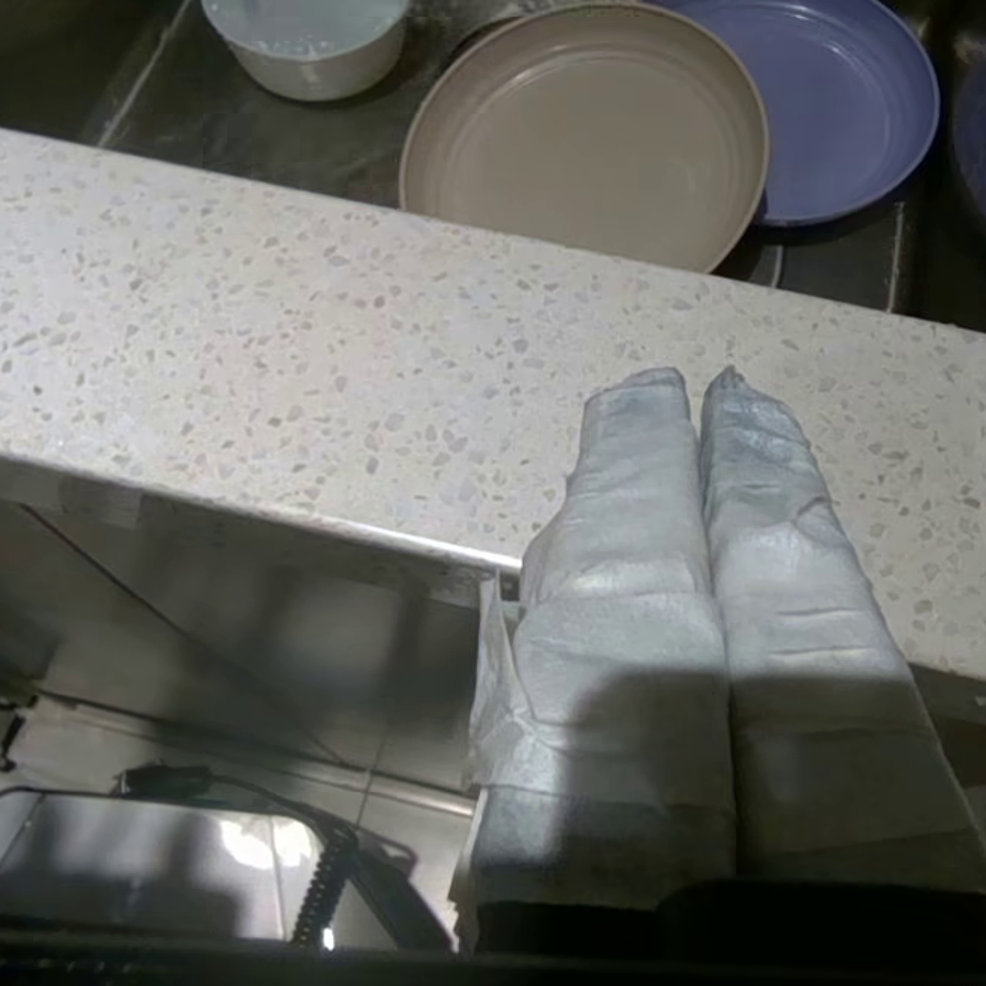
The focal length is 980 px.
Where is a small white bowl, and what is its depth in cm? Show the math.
Pixel: (311, 2)
Edge pixels: (203, 11), (408, 11)
Size in the image = 408 − 203 = 205 px
Physical size ≈ 11.2 cm
Depth = focal length × physical size / size in the image = 980 × 11.2 / 205 = 53.5 cm
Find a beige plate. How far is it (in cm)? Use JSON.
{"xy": [585, 134], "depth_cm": 51.5}
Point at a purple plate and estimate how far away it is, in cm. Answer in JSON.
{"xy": [833, 88], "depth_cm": 55.6}
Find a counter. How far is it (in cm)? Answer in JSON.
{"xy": [76, 312], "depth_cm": 25.7}
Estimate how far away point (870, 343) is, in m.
0.26
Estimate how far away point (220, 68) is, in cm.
57.1
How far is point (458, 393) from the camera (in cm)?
25.0
